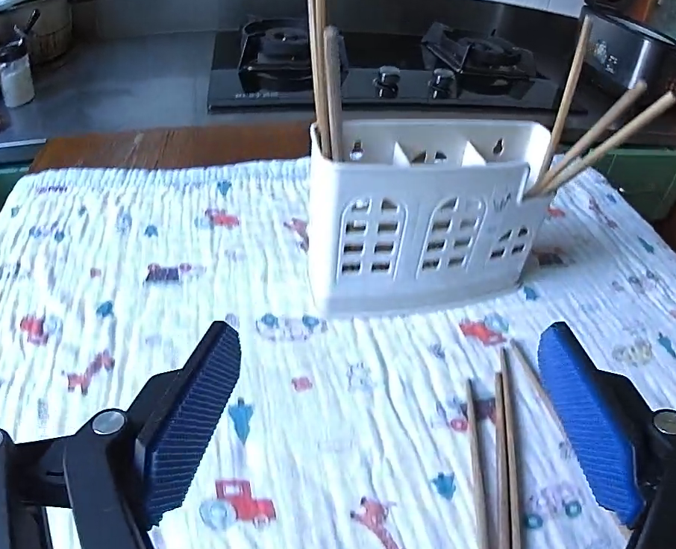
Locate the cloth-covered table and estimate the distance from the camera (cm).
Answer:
(102, 292), 37.2 cm

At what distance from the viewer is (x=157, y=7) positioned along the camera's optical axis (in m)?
0.893

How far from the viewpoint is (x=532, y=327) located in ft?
1.241

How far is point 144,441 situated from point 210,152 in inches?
20.45

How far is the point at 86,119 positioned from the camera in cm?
61.7

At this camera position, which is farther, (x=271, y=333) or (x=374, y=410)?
(x=271, y=333)

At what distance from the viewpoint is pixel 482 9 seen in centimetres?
104.8

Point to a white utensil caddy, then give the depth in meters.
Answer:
(421, 220), 0.317 meters

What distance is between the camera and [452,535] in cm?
25.0

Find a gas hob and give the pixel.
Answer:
[378, 67]

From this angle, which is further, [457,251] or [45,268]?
[45,268]

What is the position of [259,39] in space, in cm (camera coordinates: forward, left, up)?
(76.7, 15.6, 42.8)

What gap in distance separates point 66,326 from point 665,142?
3.813 ft

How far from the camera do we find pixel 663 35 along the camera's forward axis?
0.921m

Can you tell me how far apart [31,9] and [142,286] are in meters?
0.741

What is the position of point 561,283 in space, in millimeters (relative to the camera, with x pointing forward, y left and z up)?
(421, -220, -14)

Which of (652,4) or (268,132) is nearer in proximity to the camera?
(268,132)

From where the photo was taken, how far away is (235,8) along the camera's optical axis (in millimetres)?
941

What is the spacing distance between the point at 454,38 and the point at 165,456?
1.051 m

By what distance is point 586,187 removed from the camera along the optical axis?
1.829 feet
